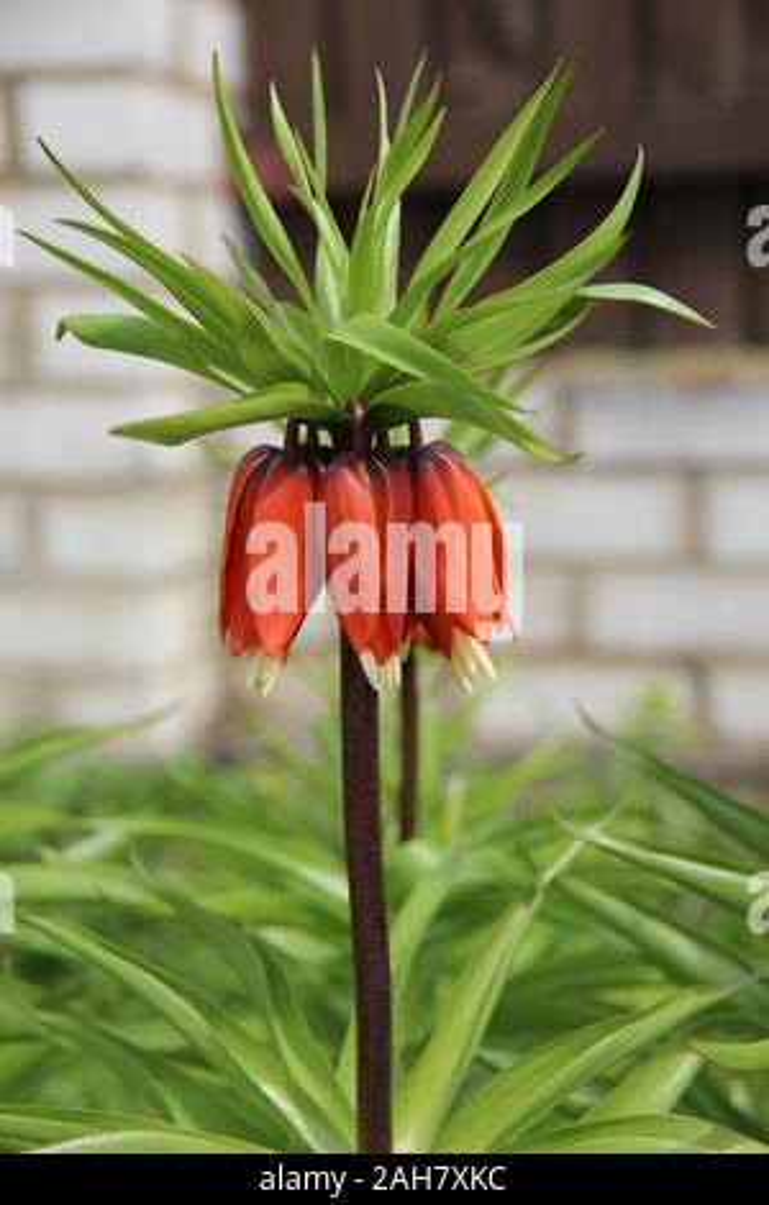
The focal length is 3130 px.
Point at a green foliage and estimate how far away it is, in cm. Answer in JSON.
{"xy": [360, 285], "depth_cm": 134.3}
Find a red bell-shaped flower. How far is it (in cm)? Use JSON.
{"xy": [270, 557], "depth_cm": 128.9}
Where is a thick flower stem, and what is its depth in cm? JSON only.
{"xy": [367, 898], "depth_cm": 134.8}
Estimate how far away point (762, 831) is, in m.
1.618
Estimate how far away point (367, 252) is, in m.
1.334
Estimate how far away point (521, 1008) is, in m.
1.753
